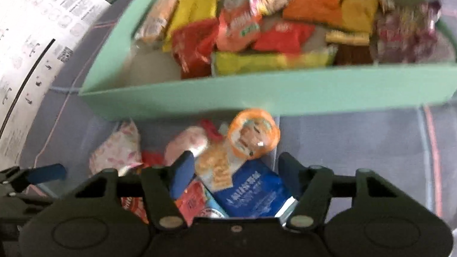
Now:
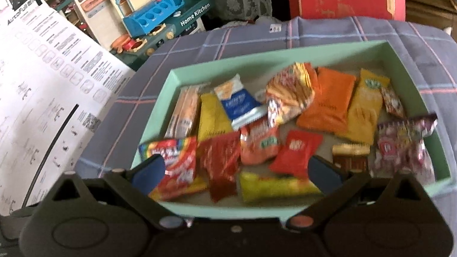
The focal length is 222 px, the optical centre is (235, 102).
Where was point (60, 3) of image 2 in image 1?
out of view
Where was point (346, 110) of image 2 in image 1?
[338, 3]
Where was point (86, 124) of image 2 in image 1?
[61, 57]
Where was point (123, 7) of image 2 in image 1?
out of view
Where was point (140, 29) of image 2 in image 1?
out of view
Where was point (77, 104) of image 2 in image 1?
[53, 39]
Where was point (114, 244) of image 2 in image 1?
on the gripper
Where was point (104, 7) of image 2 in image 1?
out of view
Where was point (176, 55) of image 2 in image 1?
out of view
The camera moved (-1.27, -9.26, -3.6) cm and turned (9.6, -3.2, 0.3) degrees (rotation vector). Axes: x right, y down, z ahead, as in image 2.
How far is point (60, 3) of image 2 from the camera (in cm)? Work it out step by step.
Match in image 1: out of view, so can't triangulate
Estimated depth ≈ 58.1 cm
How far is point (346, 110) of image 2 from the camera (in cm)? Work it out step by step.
Match in image 1: (338, 3)
Lens distortion: too large to triangulate
Estimated depth ≈ 26.9 cm
